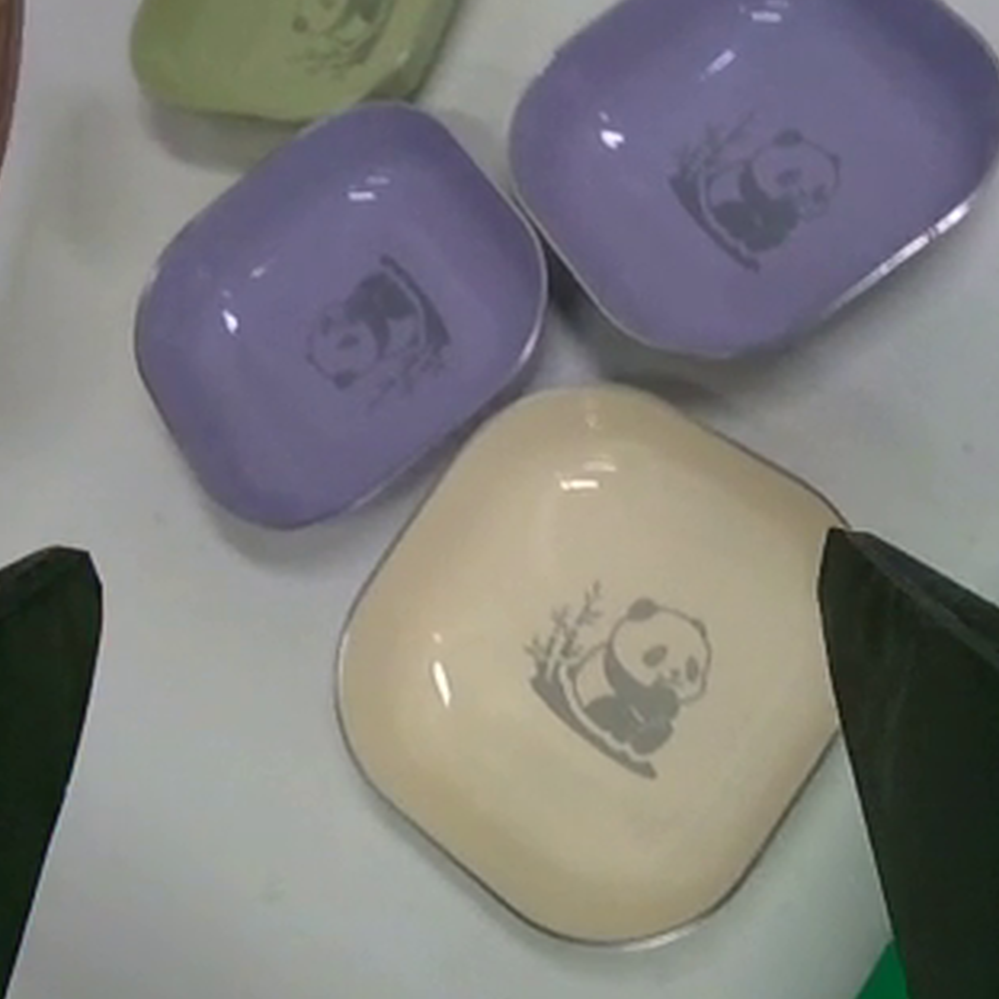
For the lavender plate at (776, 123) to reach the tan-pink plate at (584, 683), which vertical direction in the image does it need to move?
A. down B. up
A
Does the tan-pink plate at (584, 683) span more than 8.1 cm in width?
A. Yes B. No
A
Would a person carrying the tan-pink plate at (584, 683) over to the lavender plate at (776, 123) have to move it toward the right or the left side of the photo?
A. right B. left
A
